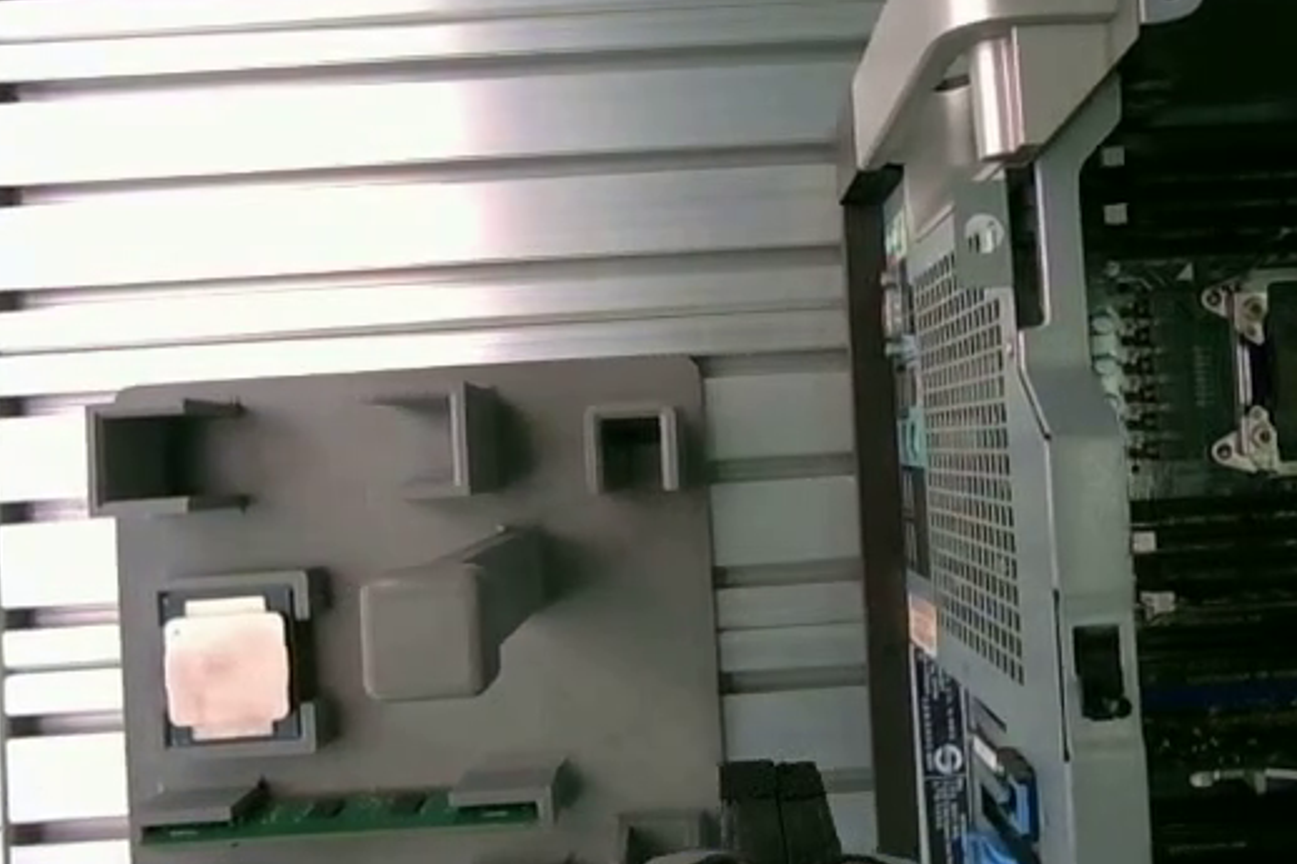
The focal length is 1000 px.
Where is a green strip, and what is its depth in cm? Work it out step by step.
Pixel: (346, 812)
Endpoints: (168, 824), (535, 805)
Span in the image = sqrt((535 - 168)^2 + (824 - 805)^2) = 367 px
Actual span ≈ 12.6 cm
Distance from the camera = focal length * actual span / span in the image = 1000 * 12.6 / 367 = 34.3 cm
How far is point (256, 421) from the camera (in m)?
0.37
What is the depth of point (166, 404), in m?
0.33
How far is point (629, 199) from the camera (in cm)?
37.7
